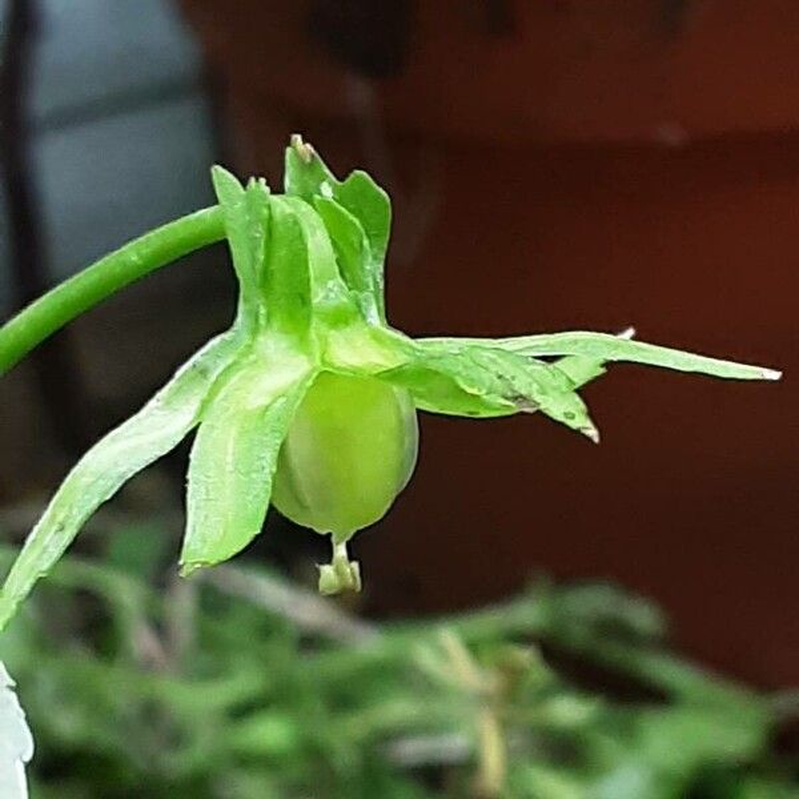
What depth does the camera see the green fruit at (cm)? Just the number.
13.0
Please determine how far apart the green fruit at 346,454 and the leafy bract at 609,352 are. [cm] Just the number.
1.3
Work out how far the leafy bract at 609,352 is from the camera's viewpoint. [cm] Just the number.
12.9
